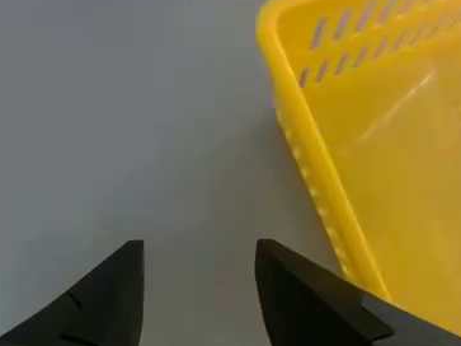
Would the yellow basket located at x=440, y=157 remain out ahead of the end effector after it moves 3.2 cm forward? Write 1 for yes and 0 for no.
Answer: 1
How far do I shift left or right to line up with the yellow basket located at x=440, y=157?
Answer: Right 9.2 cm.
